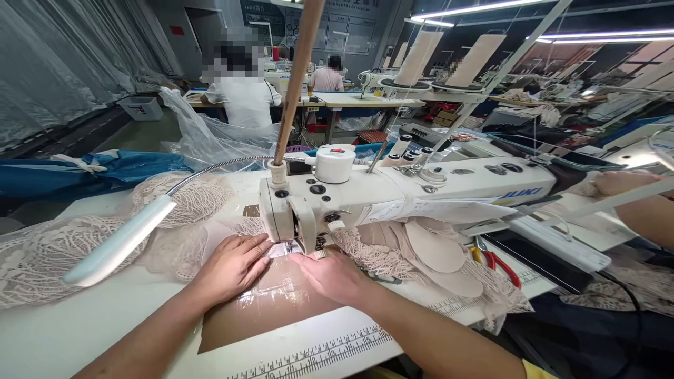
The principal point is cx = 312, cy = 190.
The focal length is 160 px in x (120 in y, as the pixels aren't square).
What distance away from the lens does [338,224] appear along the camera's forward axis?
147 mm

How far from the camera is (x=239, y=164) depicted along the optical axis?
47.7 cm

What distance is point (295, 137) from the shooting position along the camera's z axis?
6.307 feet

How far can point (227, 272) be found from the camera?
23.9 centimetres

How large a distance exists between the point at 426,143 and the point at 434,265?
2.028ft

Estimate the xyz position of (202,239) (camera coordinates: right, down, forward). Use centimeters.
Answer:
(-19.2, 11.4, 28.7)

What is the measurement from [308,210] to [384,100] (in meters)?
1.881

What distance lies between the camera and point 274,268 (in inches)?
11.47

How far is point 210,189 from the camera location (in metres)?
0.402

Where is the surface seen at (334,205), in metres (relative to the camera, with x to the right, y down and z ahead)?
(0.022, 0.020, 0.161)

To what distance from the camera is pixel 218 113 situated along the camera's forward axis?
1396 millimetres

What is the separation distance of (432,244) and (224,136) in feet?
2.134

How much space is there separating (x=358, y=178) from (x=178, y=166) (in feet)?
1.682

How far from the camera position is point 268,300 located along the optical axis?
0.253m

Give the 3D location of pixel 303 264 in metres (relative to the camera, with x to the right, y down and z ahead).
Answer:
(-0.014, 0.157, 0.262)

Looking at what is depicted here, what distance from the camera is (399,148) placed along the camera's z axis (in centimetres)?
46.5
